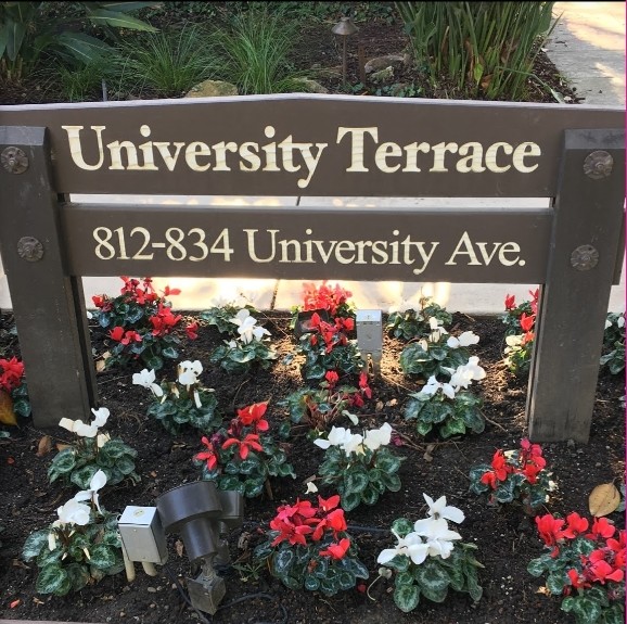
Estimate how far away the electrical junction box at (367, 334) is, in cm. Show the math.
Edges: (369, 309), (369, 353)
True size ≈ 14.3 cm
Size in the image = 353 - 309 = 44 px
Focal length ≈ 870 px
Depth = focal length × true size / size in the image = 870 × 14.3 / 44 = 282.8 cm
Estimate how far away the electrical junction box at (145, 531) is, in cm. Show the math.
Edges: (141, 506), (141, 562)
True size ≈ 13.4 cm
Size in the image = 562 - 506 = 56 px
Depth = focal length × true size / size in the image = 870 × 13.4 / 56 = 208.2 cm
